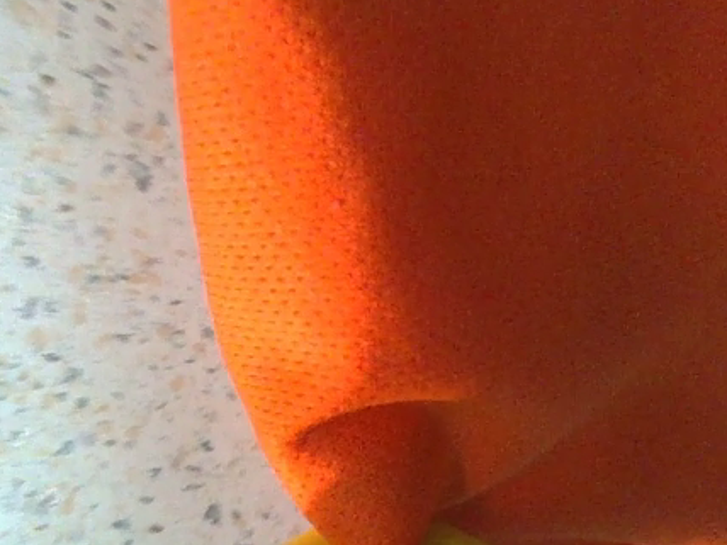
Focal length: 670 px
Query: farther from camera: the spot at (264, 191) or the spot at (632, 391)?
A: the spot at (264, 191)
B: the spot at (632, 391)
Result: B: the spot at (632, 391)
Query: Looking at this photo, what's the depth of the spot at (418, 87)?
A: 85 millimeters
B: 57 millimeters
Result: A: 85 millimeters
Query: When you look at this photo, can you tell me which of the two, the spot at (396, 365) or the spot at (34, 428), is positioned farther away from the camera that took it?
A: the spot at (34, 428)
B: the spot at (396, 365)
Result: A: the spot at (34, 428)
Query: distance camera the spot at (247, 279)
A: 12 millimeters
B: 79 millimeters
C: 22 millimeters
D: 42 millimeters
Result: B: 79 millimeters
